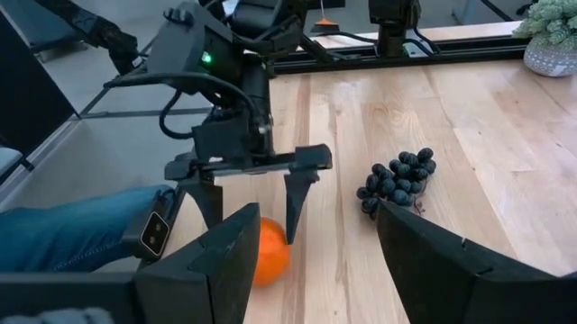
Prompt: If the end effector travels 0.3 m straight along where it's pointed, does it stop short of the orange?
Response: No.

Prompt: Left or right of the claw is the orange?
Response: Left.

